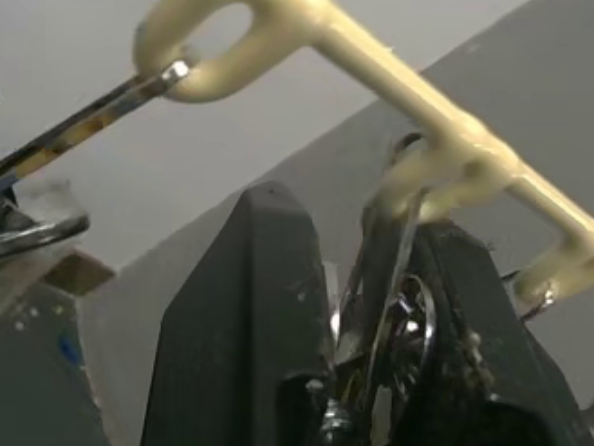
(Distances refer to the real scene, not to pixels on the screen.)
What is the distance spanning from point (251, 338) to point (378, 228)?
0.026m

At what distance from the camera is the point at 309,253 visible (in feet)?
0.263

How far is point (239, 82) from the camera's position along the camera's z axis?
8.6 cm

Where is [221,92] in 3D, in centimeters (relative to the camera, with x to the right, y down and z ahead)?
(-1.0, -1.6, 8.8)

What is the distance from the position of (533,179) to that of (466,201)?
0.013 metres

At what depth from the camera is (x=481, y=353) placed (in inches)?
2.79

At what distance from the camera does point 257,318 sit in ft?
0.227

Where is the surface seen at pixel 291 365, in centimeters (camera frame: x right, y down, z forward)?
(-0.1, 1.3, 6.6)

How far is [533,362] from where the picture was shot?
72mm

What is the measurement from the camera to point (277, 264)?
7.6 centimetres

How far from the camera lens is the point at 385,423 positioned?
79 mm

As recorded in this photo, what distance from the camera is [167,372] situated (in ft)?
0.231

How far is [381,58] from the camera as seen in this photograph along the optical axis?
0.256ft

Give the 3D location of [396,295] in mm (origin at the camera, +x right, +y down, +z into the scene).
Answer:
(11, 8, 83)
